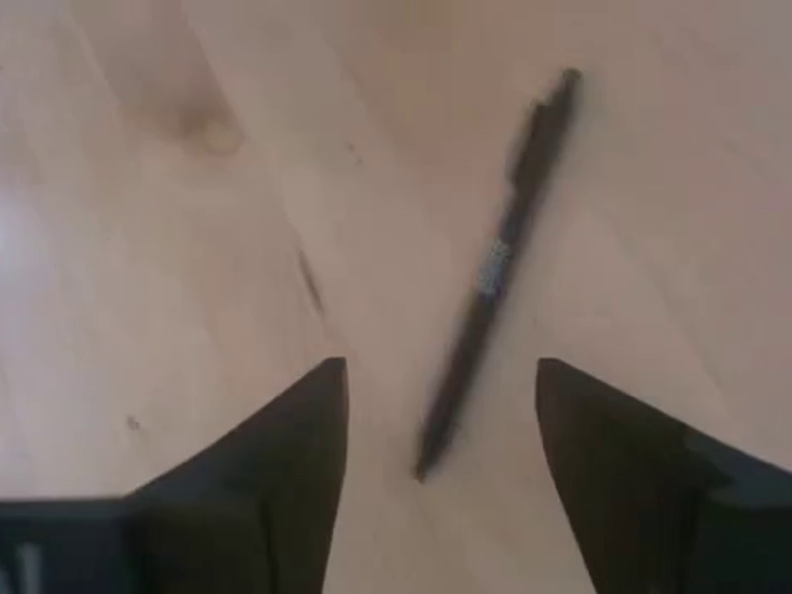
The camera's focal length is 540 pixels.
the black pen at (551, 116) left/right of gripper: right
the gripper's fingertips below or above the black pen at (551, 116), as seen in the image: below
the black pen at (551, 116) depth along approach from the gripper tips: 0.099 m
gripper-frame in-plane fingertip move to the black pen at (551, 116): 0.042 m right, 0.049 m up
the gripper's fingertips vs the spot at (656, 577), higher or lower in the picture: higher
